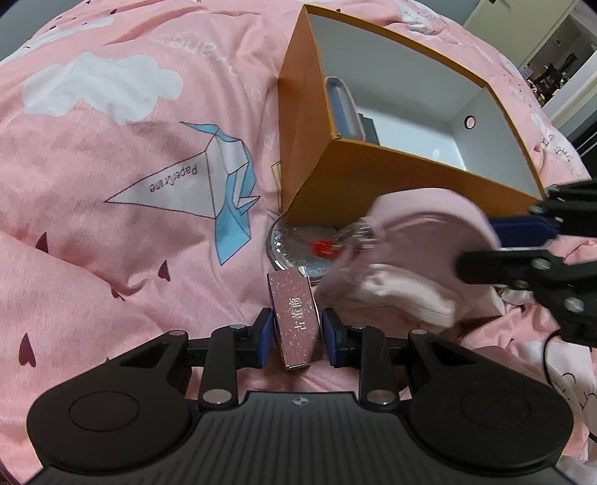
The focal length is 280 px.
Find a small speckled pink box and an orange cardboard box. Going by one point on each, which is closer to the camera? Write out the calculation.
Small speckled pink box: at (297, 325), depth ≈ 14.8 cm
Orange cardboard box: at (373, 183), depth ≈ 19.2 cm
Compare the depths: 14.8 < 19.2
Closer: small speckled pink box
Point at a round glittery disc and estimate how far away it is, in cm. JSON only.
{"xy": [299, 243], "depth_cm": 25.1}
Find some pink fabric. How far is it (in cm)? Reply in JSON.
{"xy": [418, 254], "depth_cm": 13.1}
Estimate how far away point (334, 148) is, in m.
0.157
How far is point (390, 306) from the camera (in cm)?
15.0
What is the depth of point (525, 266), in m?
0.092
